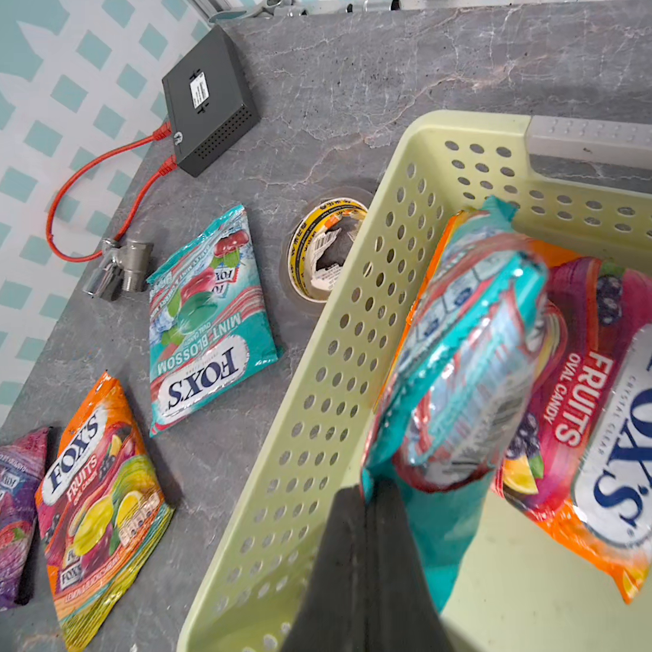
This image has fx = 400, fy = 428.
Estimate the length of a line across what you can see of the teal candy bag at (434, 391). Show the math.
True span: about 3.1 cm
Opposite edges: (390, 374), (517, 424)
Apparent span = sqrt((517 - 390)^2 + (424 - 374)^2) = 136 px
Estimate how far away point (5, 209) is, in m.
0.474
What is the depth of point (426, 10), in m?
0.364
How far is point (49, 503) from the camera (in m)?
0.372
